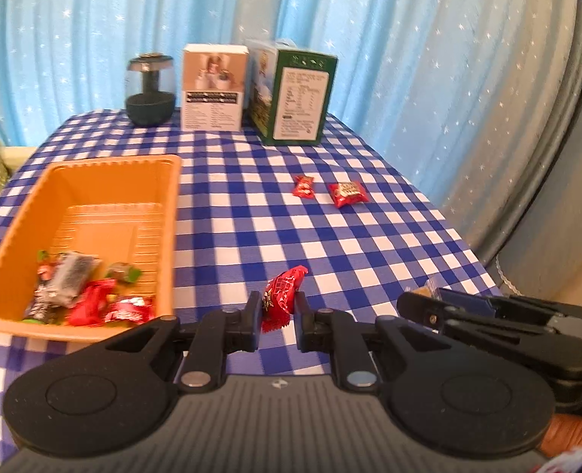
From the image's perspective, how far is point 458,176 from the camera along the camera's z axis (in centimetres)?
105.6

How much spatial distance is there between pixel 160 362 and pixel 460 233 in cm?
139.6

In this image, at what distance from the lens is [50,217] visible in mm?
276

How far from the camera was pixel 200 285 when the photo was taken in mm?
292

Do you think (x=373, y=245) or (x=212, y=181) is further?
(x=212, y=181)

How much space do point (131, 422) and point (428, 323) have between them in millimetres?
166

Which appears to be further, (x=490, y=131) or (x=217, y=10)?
(x=490, y=131)

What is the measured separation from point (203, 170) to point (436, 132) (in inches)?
31.75

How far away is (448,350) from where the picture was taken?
0.221ft

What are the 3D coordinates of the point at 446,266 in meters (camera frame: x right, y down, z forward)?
(0.240, 0.047, 0.388)

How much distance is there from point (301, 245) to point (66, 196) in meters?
0.350

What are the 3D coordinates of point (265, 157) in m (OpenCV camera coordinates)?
(-0.046, -0.147, 0.512)

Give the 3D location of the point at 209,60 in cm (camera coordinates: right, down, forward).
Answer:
(-15.8, -35.0, 46.7)

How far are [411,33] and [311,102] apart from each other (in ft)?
1.641

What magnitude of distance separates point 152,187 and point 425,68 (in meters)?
0.855

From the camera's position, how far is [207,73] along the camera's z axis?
48.5cm

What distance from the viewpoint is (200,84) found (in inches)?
19.59

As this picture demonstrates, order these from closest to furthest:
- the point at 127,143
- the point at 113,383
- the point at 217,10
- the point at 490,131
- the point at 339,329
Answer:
the point at 113,383
the point at 339,329
the point at 127,143
the point at 217,10
the point at 490,131

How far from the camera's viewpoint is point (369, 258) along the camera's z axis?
1.222 ft

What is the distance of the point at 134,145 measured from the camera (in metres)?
0.481

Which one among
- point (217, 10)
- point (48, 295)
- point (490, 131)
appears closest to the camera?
point (48, 295)

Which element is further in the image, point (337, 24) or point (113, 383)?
point (337, 24)

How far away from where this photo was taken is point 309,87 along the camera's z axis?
0.490m
